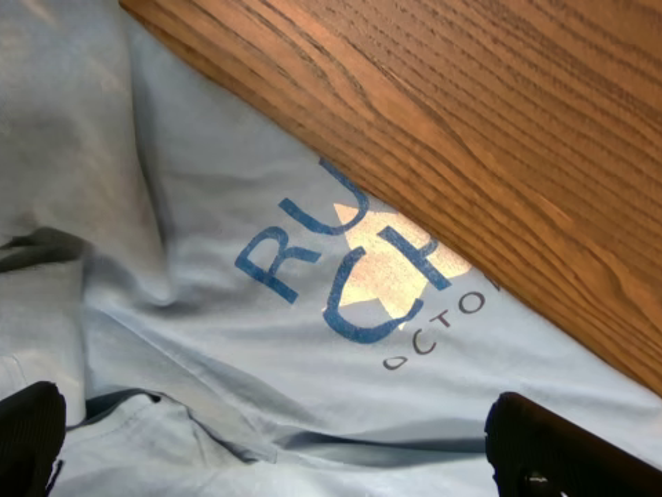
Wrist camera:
- What forward distance along the approach axis separates the fingertips from the fabric at pixel x=104, y=240? In mm, please.
- Approx. 96 millimeters.
- Does the hand's line of travel pass the fabric at pixel x=104, y=240 at a distance of 40 millimeters or less?
- No.
